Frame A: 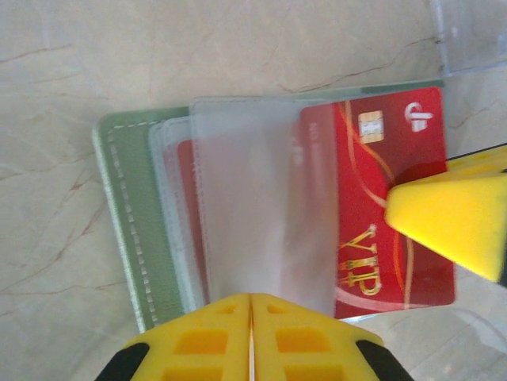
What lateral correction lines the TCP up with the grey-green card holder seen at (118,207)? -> left by 1.5 in
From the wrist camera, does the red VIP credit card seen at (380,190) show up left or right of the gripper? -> right
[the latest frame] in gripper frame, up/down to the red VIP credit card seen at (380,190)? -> up by 0.8 in
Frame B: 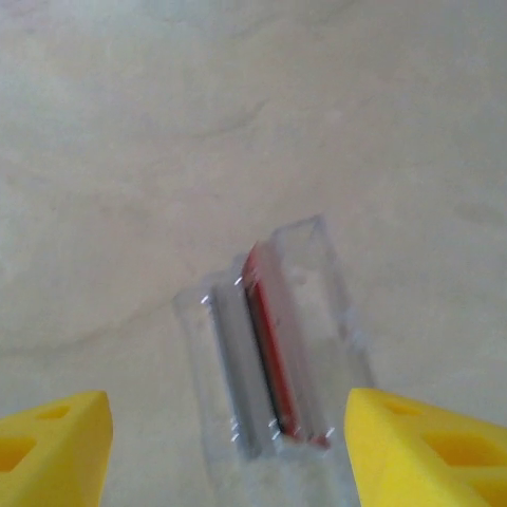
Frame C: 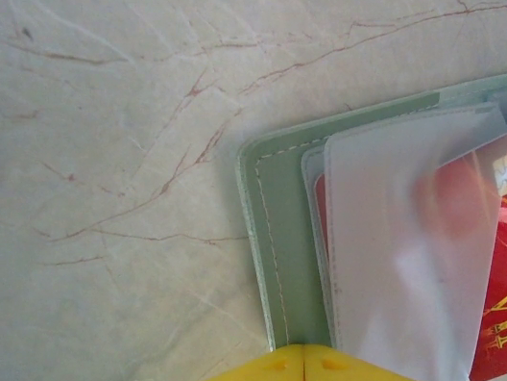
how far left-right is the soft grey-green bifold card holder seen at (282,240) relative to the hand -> left by 0.2 in
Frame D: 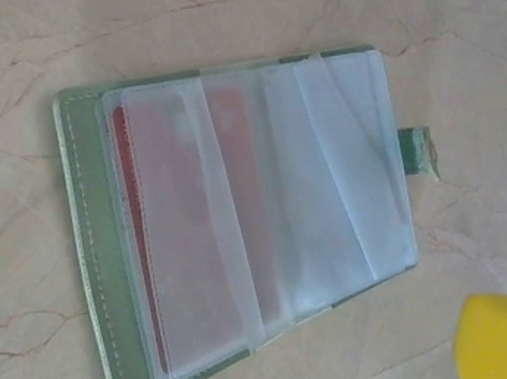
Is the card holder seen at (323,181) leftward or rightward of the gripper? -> right
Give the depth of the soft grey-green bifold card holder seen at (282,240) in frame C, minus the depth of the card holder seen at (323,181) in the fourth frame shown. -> -5.8 in
